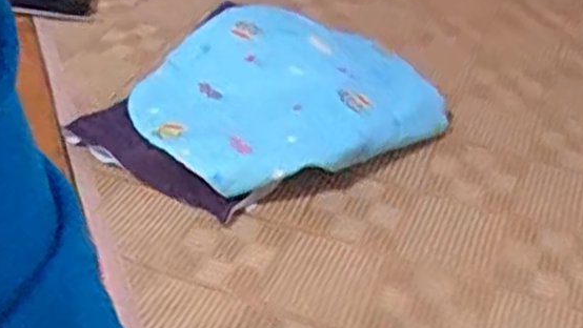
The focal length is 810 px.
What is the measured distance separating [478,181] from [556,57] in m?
0.316

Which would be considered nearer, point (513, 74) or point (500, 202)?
point (500, 202)

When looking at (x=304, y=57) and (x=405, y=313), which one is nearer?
(x=405, y=313)

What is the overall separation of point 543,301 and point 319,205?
0.250 metres

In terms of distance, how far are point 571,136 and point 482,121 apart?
11.0 centimetres

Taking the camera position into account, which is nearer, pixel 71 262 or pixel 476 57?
pixel 71 262

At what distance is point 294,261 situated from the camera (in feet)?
2.672

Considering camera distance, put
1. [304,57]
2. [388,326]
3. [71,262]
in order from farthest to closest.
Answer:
[304,57] > [388,326] > [71,262]

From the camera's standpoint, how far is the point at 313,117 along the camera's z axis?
0.904 m

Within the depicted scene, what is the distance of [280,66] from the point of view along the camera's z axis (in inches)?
38.69

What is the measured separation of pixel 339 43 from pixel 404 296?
37.3cm

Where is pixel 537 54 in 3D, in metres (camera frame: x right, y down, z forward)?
(0.343, -0.153, 1.122)

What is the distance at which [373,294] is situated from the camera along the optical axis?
0.770 metres

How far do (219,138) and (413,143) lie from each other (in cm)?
22.6

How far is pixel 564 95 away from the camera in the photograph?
3.396ft

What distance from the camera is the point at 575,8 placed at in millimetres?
1268

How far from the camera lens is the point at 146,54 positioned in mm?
1155

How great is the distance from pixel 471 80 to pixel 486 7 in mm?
261

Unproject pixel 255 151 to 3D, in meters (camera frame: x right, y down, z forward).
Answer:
(-0.039, -0.013, 0.864)

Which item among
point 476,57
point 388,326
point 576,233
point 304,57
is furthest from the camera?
point 476,57

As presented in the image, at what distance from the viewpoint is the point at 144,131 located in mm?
937

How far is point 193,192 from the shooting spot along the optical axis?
2.838ft

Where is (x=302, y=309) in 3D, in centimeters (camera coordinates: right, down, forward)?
(1.1, 13.8, 76.3)
